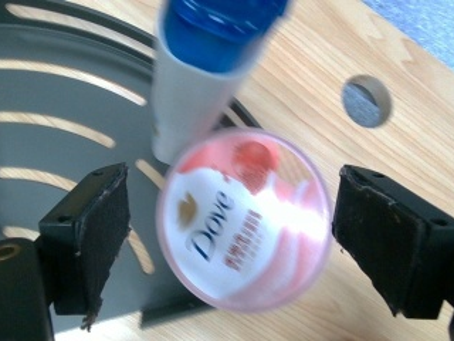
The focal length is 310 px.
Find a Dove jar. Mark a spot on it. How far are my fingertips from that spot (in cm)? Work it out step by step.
Where the fingertips would meet: pixel (225, 193), depth ≈ 11.2 cm
Dove jar: pixel (244, 209), depth ≈ 16.2 cm
Ahead = object depth − fingertip depth = 16.2 − 11.2 = 5.0 cm
Right of the fingertips ≈ 1.4 cm
Down from the fingertips ≈ 1.2 cm
Straight-line distance = √(ahead² + right² + down²) = √(5.0² + 1.4² + 1.2²) = 5.3 cm
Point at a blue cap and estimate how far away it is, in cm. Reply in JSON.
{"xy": [214, 29], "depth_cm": 7.1}
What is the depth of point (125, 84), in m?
0.233
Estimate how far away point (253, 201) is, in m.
0.163
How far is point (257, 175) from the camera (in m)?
0.166
